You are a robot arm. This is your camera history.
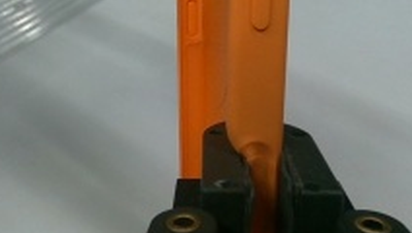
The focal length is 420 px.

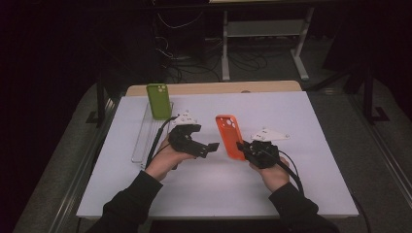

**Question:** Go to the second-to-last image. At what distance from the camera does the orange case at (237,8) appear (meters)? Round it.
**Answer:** 0.08 meters

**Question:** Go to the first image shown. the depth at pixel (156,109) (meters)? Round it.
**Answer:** 0.25 meters

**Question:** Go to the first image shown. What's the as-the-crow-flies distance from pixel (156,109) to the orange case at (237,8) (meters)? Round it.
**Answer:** 0.18 meters

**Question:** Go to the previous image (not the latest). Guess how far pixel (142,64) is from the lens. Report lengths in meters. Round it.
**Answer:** 0.28 meters

